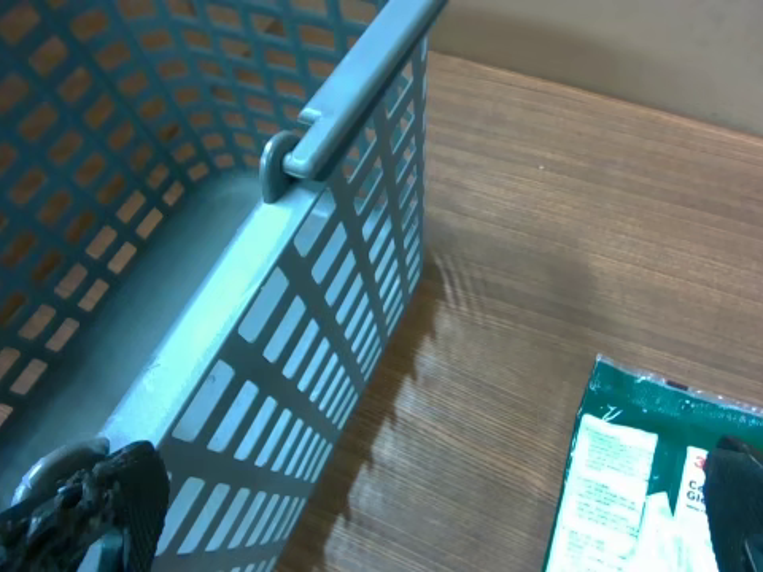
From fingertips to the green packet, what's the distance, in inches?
12.2
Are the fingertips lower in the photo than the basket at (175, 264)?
yes
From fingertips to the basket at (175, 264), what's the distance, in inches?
16.2
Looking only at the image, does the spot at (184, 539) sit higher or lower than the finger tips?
lower
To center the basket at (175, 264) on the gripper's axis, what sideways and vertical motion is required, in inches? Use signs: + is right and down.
-8.8, 4.0
